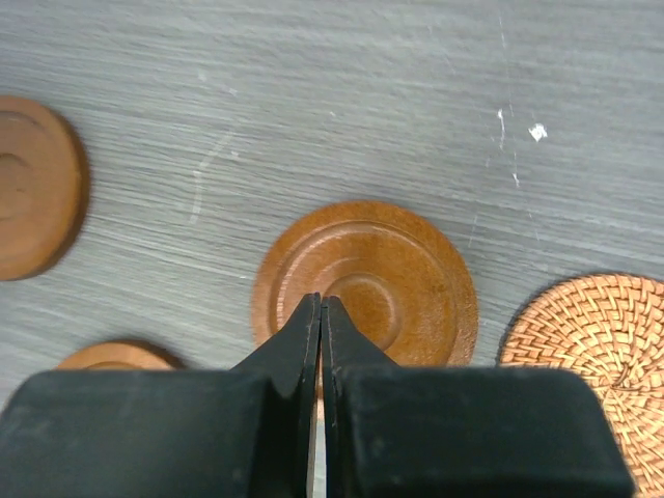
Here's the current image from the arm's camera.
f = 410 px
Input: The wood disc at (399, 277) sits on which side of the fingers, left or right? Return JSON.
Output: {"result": "right"}
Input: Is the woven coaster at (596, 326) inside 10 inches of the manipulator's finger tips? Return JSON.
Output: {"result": true}
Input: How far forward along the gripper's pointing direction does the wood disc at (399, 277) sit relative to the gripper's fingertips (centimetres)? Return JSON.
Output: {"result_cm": 3.4}
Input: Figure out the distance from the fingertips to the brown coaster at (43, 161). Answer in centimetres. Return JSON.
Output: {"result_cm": 19.7}
